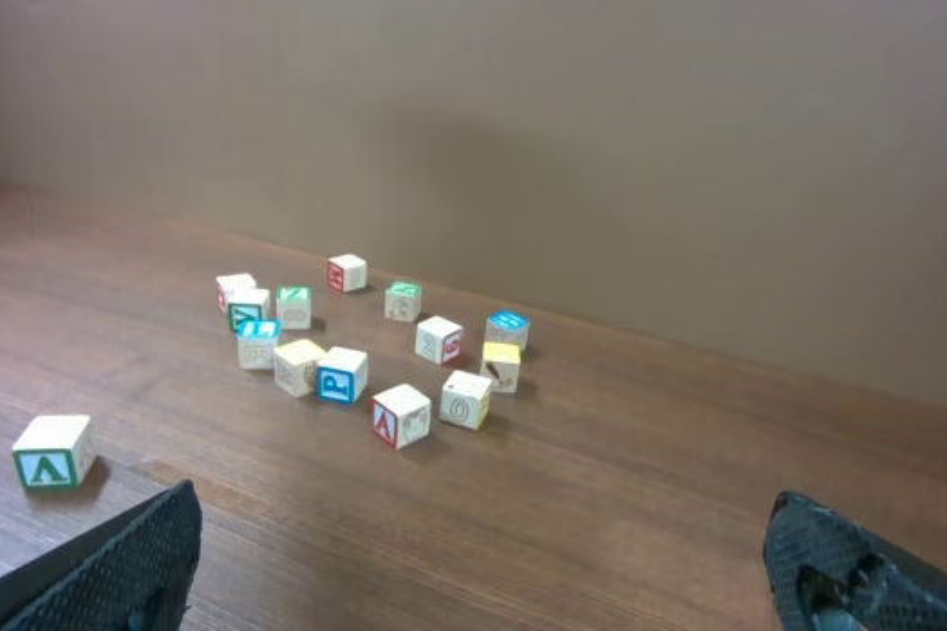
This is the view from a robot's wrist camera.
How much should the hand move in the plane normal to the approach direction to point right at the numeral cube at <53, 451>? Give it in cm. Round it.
Left by 24 centimetres; down by 14 centimetres.
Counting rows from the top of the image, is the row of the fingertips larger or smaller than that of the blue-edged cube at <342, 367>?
Larger.
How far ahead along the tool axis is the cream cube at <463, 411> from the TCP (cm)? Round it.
About 28 centimetres.
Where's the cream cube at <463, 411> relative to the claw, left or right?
Left.
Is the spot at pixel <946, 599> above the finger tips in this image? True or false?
False.
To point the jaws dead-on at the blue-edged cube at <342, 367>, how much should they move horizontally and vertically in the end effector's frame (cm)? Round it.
Left by 11 centimetres; down by 15 centimetres.
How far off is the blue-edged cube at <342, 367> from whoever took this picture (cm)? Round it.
About 43 centimetres.
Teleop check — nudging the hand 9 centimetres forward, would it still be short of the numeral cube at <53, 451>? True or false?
True.
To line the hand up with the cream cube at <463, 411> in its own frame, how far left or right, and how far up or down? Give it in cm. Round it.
Left by 2 centimetres; down by 18 centimetres.
